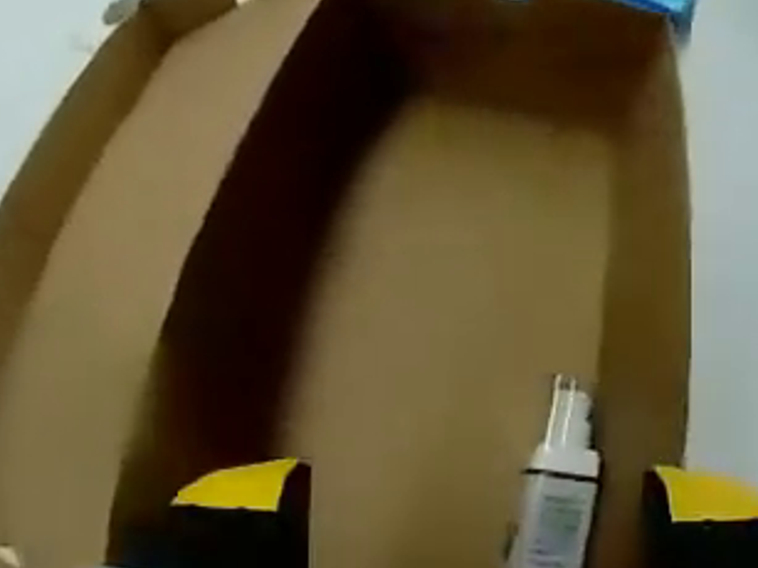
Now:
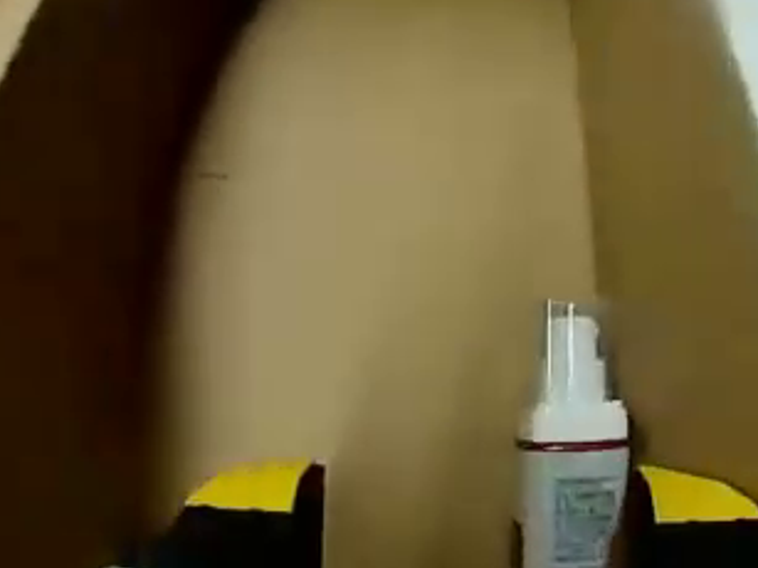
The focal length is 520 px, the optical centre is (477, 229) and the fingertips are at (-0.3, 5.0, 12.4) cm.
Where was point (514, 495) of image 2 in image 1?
[515, 505]
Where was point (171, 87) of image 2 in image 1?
[316, 191]
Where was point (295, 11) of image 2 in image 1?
[409, 139]
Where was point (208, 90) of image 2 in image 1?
[340, 194]
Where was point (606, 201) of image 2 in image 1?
[612, 313]
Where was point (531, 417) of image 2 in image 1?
[534, 452]
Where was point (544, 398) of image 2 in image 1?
[545, 440]
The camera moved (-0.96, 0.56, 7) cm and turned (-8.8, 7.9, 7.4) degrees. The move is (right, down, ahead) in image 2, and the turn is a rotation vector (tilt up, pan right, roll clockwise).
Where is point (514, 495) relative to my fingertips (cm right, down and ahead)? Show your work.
In image 1: (515, 505)
Lens distortion: too large to triangulate
Estimated depth ≈ 13.9 cm
Right of the camera ≈ 1.1 cm
Down from the camera ≈ 7.8 cm
From the fingertips = (right, down, depth) - fingertips = (1.1, 7.8, 13.9) - (-0.3, 5.0, 12.4) = (1.4, 2.8, 1.5) cm
If I closed now, would that point be between the fingertips? no
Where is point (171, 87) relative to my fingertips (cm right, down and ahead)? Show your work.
In image 1: (316, 191)
Lens distortion: too large to triangulate
Estimated depth ≈ 14.8 cm
Right of the camera ≈ -10.2 cm
Down from the camera ≈ -4.8 cm
From the fingertips = (right, down, depth) - fingertips = (-10.2, -4.8, 14.8) - (-0.3, 5.0, 12.4) = (-9.9, -9.8, 2.4) cm
If I closed now, would that point be between the fingertips? no
